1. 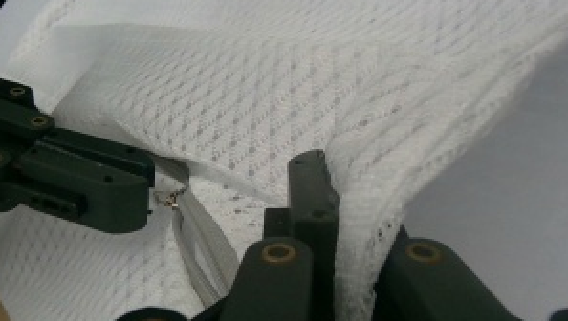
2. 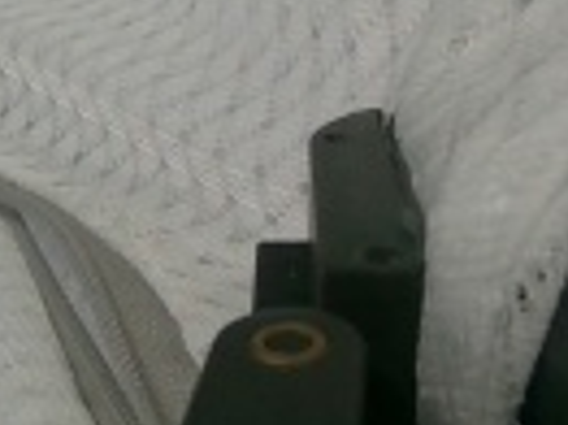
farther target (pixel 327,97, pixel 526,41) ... pixel 327,97
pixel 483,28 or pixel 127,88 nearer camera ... pixel 483,28
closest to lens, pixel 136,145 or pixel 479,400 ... pixel 479,400
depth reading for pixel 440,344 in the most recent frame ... 80 mm
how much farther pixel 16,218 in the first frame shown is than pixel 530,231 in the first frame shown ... 124 mm
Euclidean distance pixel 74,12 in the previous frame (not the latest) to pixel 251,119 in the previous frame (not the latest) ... 251 mm
